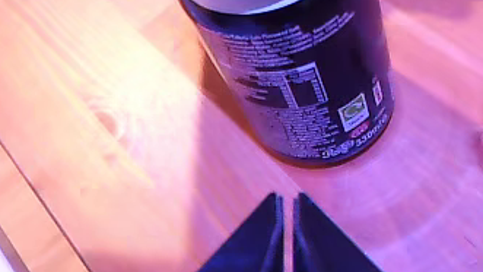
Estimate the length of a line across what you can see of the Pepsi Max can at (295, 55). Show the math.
Actual size ≈ 5.7 cm
Edge pixels: (226, 82), (382, 22)
Size in the image = √((382 − 226)² + (82 − 22)²) = 167 px
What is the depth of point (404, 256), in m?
0.249
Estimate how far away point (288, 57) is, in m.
0.205
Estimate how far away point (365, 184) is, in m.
0.268
